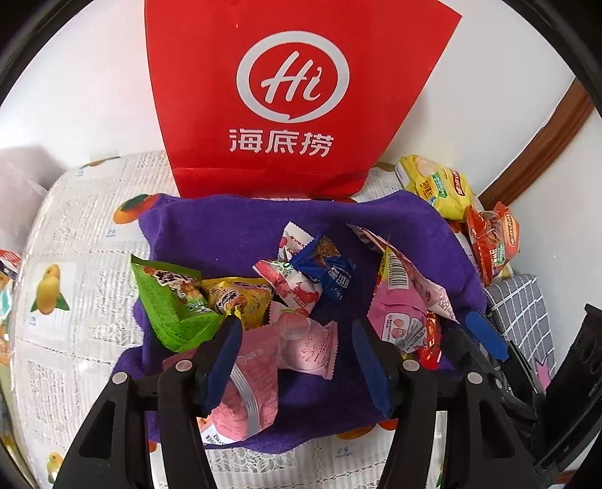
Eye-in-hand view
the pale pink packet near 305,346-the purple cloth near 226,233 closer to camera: pale pink packet
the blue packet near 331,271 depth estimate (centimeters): 21
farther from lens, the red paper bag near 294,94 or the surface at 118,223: surface at 118,223
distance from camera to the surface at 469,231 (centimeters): 31
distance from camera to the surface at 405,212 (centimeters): 26
